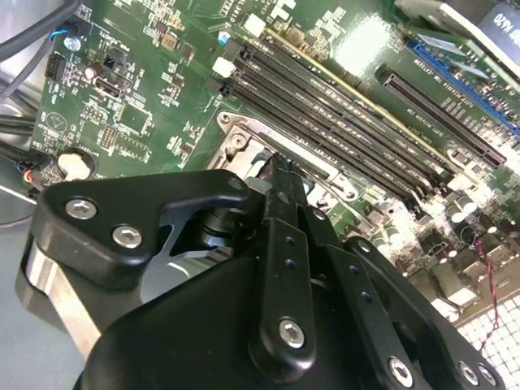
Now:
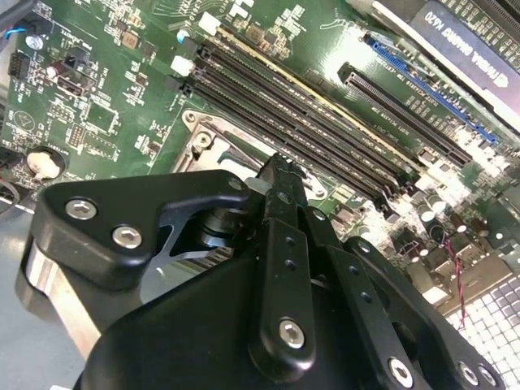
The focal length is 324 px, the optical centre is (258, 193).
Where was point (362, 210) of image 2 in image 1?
[392, 212]
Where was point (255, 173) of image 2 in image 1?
hidden
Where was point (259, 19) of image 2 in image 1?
[300, 21]
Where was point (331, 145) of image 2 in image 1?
[365, 147]
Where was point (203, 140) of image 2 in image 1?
[238, 141]
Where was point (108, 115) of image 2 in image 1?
[142, 117]
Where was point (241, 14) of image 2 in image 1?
[282, 16]
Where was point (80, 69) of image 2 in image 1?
[116, 70]
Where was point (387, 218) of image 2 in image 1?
[419, 219]
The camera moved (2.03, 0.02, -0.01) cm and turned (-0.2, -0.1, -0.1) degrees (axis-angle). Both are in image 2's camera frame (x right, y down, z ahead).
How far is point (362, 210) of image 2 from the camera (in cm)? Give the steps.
In image 1: (392, 212)
Lens distortion: small
Without the rotation = (392, 212) rotated by (0.2, 0.1, 0.1) degrees = (393, 211)
Disparity in x = 393 - 362 = 31 px
Pixels from centre = 393 - 258 = 135 px
Depth = (focal length · move right - pixels from centre · move ahead) / disparity = (324 · 2.03 - 135 · (-0.01)) / 31 = (657.72 - (-1.35)) / 31 = 659.07 / 31 = 21.3 cm
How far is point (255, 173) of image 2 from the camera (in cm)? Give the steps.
In image 1: hidden, so can't triangulate
Depth by eye ≈ 19.6 cm
